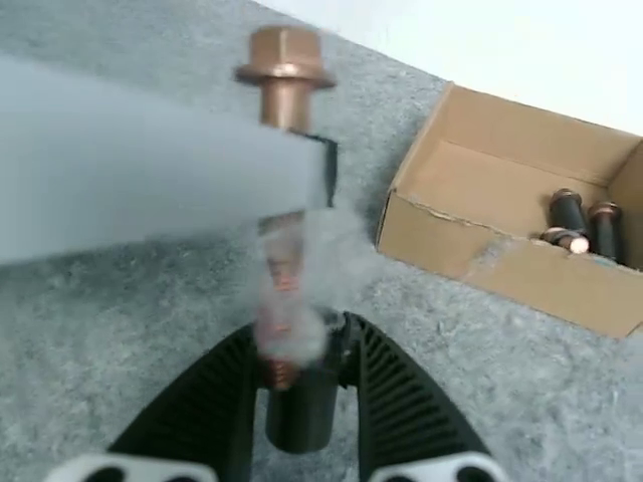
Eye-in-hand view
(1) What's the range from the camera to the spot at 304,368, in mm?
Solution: About 112mm
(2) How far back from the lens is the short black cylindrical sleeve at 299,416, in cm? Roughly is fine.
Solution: About 12cm
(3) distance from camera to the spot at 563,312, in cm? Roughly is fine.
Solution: About 26cm
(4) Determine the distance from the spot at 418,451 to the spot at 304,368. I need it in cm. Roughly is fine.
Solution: About 4cm
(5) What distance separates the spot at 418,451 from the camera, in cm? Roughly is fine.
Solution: About 8cm
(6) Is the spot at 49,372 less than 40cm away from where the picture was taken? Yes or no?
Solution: Yes
